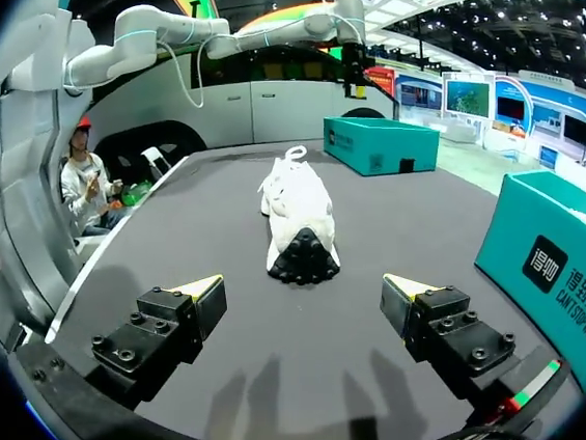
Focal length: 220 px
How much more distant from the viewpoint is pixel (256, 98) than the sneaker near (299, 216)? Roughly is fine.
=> roughly 2.1 m
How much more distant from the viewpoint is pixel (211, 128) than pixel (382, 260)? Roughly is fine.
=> roughly 2.1 m
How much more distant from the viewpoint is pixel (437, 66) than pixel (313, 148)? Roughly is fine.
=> roughly 4.0 m
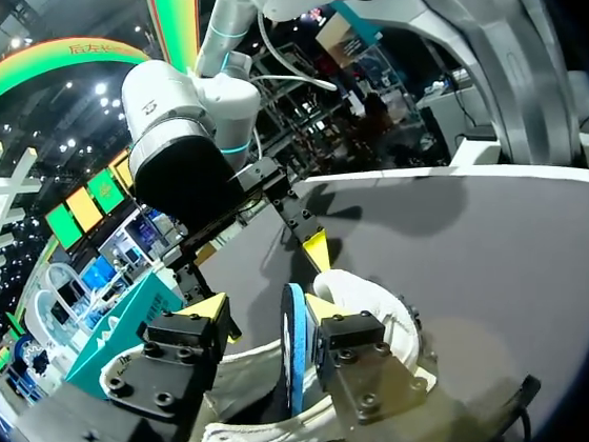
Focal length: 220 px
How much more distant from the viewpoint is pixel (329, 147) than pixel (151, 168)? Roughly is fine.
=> roughly 2.7 m
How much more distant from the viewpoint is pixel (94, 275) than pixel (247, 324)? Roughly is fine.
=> roughly 3.3 m
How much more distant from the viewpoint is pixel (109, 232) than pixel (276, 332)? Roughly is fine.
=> roughly 4.4 m
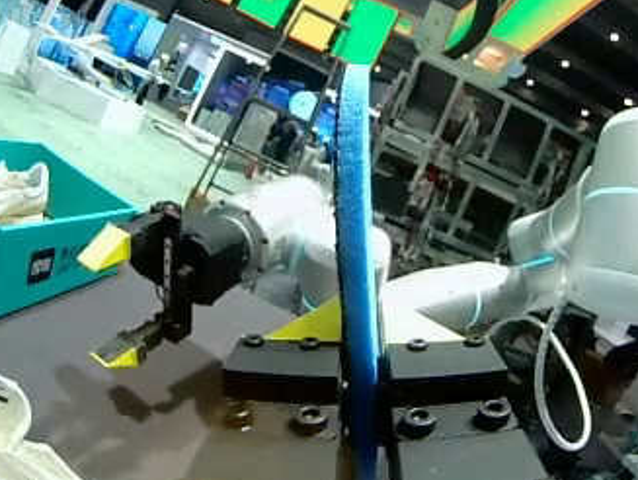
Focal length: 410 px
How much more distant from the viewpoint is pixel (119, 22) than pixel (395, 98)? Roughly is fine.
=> roughly 3.3 m
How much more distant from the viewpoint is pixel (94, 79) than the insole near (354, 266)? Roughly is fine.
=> roughly 4.2 m
